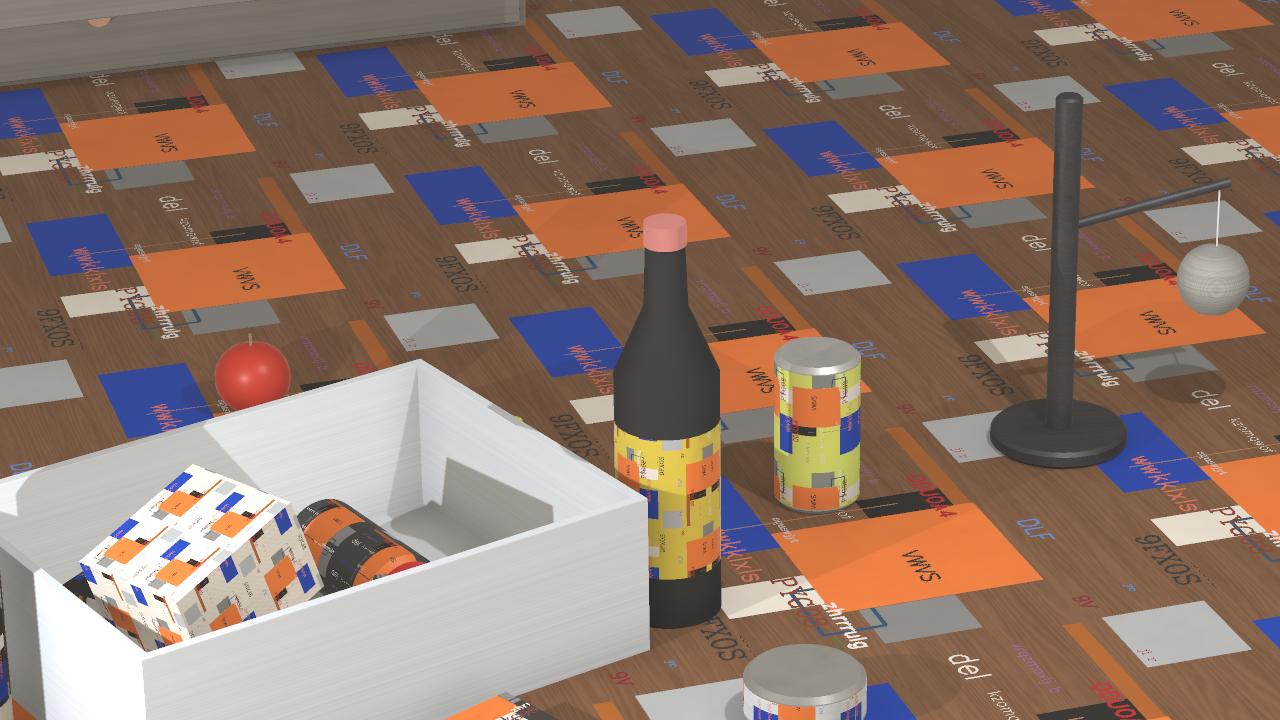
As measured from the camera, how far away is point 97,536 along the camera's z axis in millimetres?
2844

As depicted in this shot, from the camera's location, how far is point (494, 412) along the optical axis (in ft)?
9.451

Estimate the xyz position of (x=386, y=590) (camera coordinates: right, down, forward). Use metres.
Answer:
(-0.170, 0.155, 2.637)

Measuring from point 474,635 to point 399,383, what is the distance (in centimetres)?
32.1

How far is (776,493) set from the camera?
3.003 meters

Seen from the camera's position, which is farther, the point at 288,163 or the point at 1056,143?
the point at 288,163

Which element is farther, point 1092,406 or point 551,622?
point 1092,406

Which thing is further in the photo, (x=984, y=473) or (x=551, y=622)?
(x=984, y=473)

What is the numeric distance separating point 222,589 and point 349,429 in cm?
36.1

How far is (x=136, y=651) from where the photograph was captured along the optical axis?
8.364ft

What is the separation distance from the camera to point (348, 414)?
2939mm

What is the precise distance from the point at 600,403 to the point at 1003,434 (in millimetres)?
333

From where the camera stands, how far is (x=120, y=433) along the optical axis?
3139mm

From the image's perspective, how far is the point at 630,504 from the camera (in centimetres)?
273.8

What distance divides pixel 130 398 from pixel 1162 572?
2.847ft

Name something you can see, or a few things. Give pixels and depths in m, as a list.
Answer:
- ball (1213, 279): 3.037 m
- can (804, 685): 2.671 m

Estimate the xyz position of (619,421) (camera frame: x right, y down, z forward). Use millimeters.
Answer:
(-15, 44, 2778)

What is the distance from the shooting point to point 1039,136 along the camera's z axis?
3.719m
